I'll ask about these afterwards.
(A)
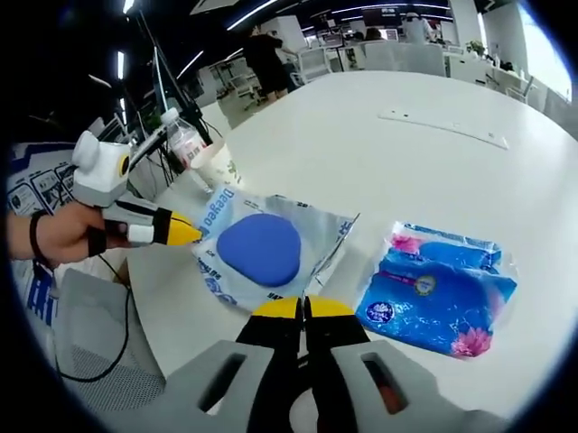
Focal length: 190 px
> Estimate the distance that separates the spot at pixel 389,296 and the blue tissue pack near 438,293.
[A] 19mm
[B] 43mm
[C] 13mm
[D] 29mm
[B]
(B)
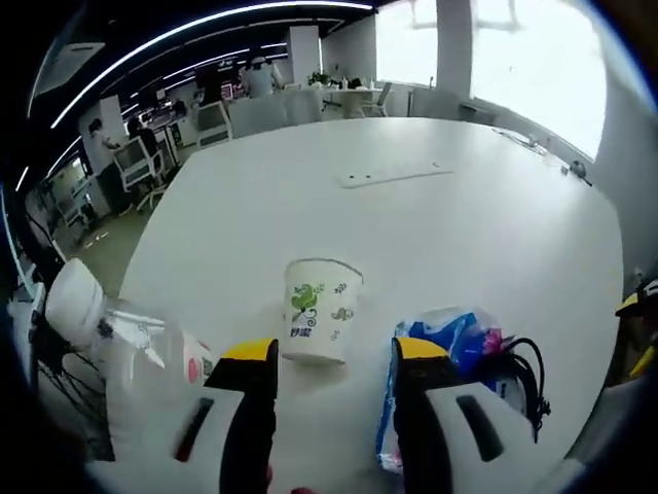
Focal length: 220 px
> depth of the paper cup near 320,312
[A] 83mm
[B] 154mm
[B]
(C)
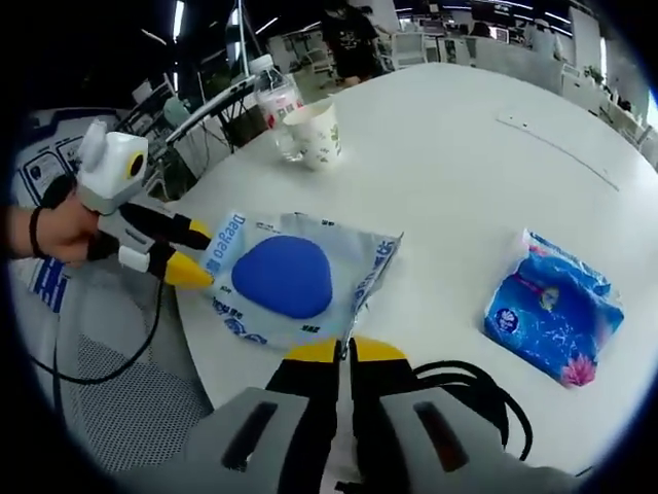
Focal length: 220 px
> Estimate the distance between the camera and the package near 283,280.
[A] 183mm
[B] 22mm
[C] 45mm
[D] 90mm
[A]
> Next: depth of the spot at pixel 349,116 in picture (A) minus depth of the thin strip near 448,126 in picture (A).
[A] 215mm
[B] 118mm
[B]
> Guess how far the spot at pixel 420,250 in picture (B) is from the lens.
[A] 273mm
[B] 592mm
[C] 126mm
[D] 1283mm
[A]
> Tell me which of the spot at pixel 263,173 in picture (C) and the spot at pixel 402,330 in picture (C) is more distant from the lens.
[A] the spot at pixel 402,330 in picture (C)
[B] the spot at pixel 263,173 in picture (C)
[B]
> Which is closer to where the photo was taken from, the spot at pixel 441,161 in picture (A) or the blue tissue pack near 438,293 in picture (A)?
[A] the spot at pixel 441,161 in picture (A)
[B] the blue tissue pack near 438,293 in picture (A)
[B]
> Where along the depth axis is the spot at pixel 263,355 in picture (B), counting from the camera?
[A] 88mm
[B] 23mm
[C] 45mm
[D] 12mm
[A]
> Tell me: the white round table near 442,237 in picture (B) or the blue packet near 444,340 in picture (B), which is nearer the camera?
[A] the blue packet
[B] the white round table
[A]
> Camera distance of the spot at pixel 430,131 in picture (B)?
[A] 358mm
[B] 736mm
[B]
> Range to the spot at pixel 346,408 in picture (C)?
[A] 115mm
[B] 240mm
[A]
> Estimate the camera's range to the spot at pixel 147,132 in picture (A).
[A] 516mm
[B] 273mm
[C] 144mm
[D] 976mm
[D]
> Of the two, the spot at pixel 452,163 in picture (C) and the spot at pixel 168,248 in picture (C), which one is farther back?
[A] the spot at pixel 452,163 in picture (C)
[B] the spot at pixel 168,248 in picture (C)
[A]
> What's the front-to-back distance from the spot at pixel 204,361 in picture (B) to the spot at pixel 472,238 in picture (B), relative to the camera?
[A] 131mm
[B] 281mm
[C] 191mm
[C]
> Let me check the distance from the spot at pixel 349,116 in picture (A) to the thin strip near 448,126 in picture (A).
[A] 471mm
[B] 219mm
[B]
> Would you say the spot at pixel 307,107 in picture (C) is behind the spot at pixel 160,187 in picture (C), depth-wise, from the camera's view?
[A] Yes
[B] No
[B]
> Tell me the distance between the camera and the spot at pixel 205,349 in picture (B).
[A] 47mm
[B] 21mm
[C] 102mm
[C]
